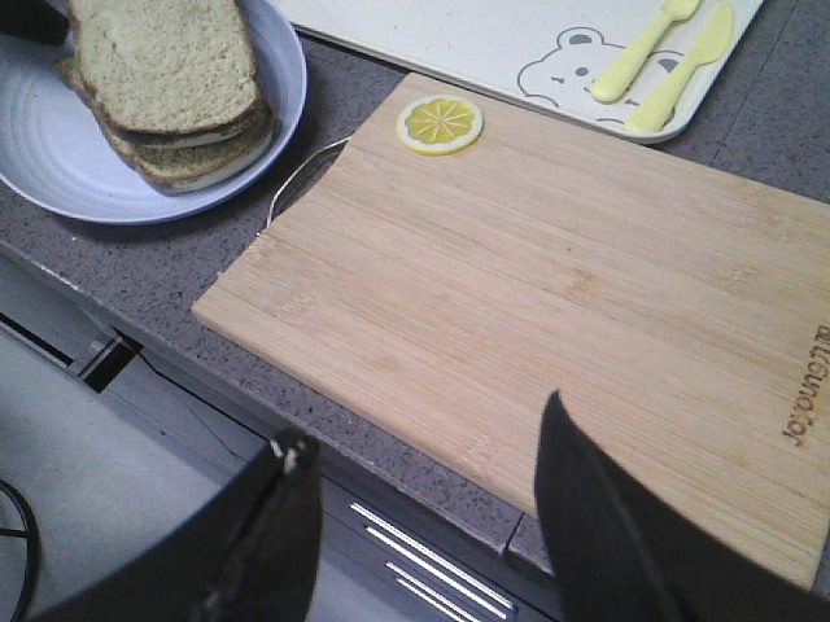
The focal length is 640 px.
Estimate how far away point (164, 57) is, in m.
0.42
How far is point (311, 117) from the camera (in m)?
0.47
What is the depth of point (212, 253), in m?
0.41
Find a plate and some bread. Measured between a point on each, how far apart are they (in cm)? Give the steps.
Plate: at (59, 161), depth ~ 45.4 cm
Bread: at (165, 65), depth ~ 42.1 cm
Offset in the image plane ~ 10.4 cm
Depth offset = 45.4 - 42.1 = 3.3 cm
Distance = sqrt(offset in the image plane**2 + depth offset**2) = sqrt(10.4**2 + 3.3**2) = 10.9 cm
